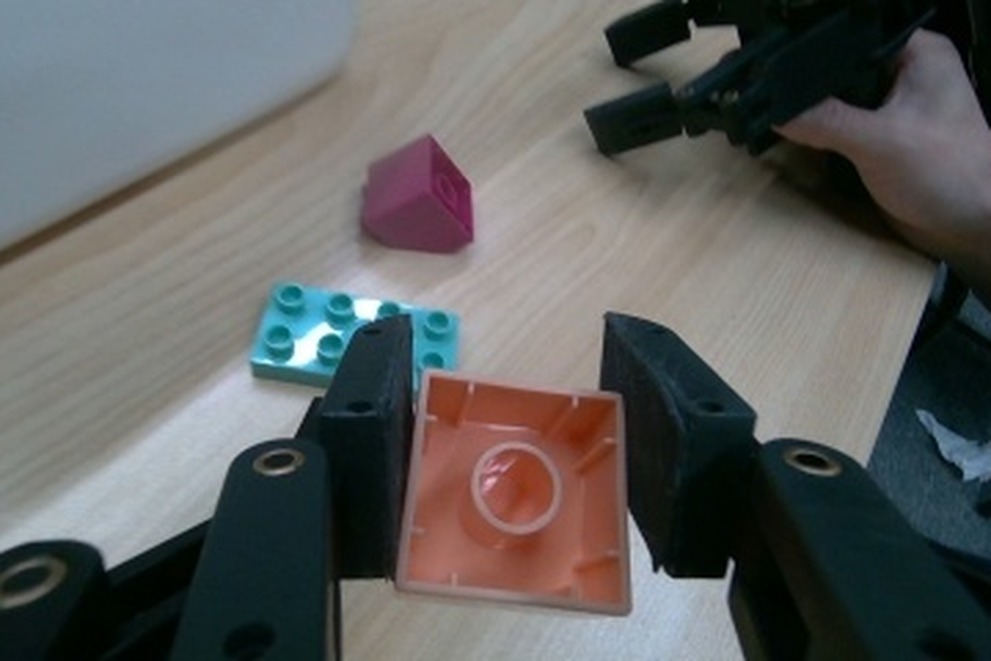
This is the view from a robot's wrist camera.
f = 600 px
From this vantage point, how far off is the magenta brick at column 417, row 196?
a) 10 cm
b) 21 cm
Answer:
b) 21 cm
Quick check: width of the magenta brick at column 417, row 196?
a) 4 cm
b) 3 cm
Answer:
a) 4 cm
